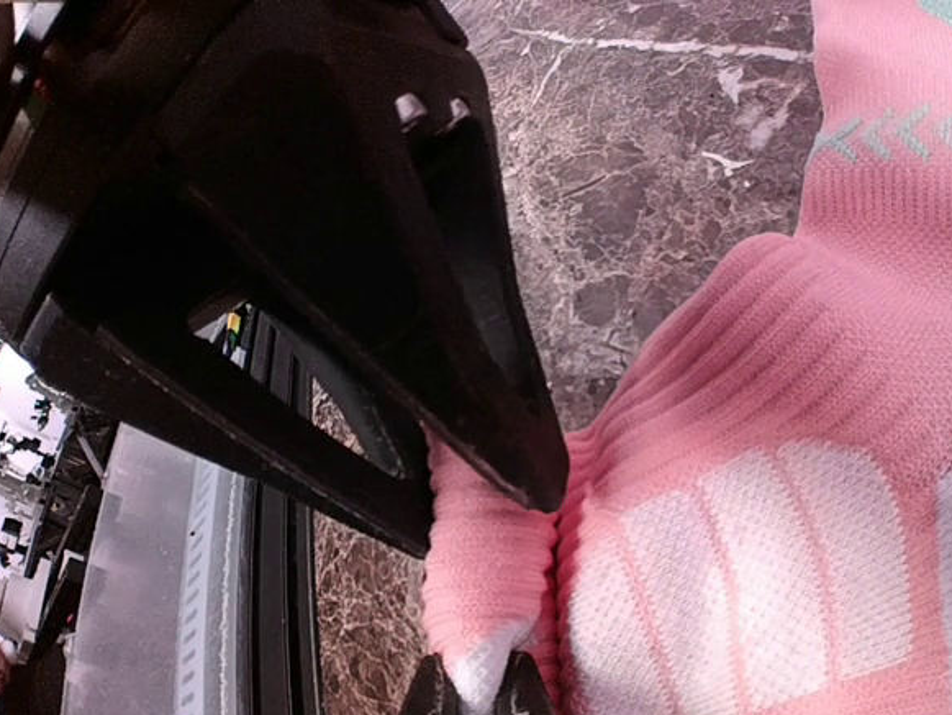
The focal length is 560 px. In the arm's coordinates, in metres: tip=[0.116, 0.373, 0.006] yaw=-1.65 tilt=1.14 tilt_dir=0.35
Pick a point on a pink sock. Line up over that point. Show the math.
Pink sock: at (752, 492)
Going straight down, the gripper lands at: (509, 679)
Error right in the picture ≈ 0.052 m
Error up in the picture ≈ 0.025 m
Picture right, in the arm's axes = (cos(yaw), sin(yaw)) = (cos(-1.65), sin(-1.65)) = (-0.079, -0.997)
Picture up, in the arm's axes = (-sin(yaw), cos(yaw)) = (0.997, -0.079)
Move = error right × picture right + error up × picture up = 0.052 × (-0.079, -0.997) + 0.025 × (0.997, -0.079) = (0.021, -0.054) m
Goal = tip + move = (0.116, 0.373) + (0.021, -0.054) = (0.137, 0.319) m
Distance to move = √(0.021² + (-0.054)²) = 0.058 m
Lined up before moving (within 0.02 m)? 0.058 ≥ 0.02, so no
